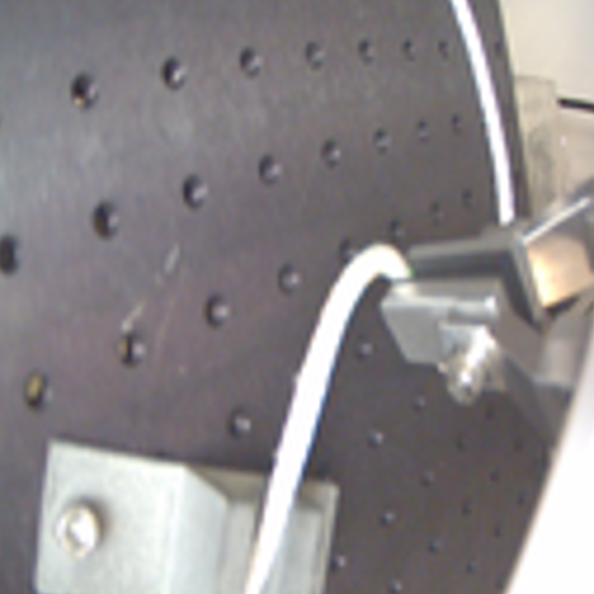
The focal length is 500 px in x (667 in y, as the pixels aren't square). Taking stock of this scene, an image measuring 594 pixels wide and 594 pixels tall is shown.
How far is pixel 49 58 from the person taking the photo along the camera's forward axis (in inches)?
4.13

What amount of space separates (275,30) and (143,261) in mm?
68

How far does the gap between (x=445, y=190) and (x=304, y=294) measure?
0.078m

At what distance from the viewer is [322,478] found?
0.503 feet

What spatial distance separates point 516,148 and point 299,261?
145 mm

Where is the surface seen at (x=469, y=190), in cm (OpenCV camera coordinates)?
(7.4, -3.4, 20.2)

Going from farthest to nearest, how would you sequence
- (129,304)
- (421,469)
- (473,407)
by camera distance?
(473,407)
(421,469)
(129,304)

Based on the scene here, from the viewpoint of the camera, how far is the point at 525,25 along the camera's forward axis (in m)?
0.844

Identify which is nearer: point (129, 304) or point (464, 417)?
point (129, 304)

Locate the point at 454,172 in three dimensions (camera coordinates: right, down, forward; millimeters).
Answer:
(65, -39, 196)

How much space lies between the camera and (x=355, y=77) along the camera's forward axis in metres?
0.163

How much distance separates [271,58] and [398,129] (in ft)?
0.184

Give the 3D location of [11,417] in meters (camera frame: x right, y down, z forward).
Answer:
(-0.065, 0.021, 0.100)

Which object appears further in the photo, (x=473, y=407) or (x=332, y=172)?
(x=473, y=407)

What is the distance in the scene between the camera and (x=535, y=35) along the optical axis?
0.828 m

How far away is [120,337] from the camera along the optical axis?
0.117 m

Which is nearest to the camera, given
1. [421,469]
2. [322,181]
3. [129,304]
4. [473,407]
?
[129,304]

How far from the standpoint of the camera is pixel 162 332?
12.3 cm

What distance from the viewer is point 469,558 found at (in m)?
0.204

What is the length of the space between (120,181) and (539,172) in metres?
0.535

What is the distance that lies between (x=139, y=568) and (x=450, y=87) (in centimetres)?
17.8

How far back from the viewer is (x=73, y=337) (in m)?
0.109

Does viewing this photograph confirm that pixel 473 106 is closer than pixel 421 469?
No
